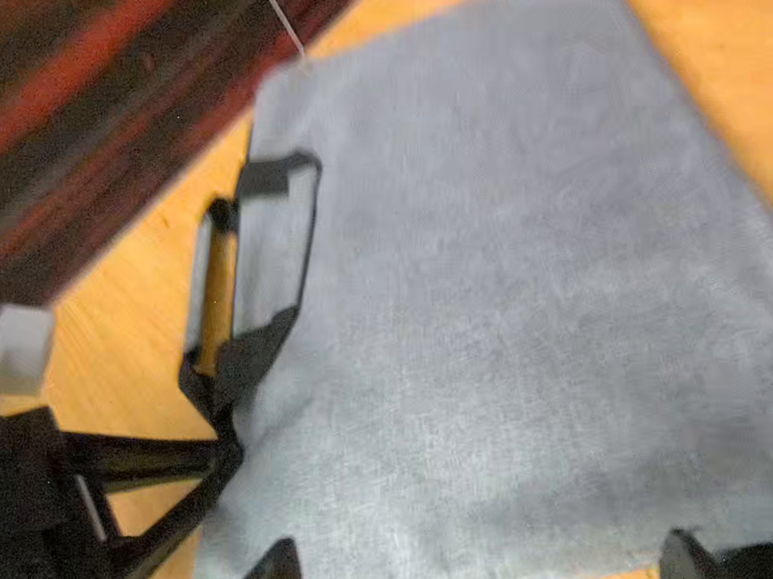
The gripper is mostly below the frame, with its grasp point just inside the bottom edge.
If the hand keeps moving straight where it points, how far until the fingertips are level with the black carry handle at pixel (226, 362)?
around 16.8 cm
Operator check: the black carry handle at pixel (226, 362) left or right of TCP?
left
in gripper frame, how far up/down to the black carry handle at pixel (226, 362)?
8.1 cm down
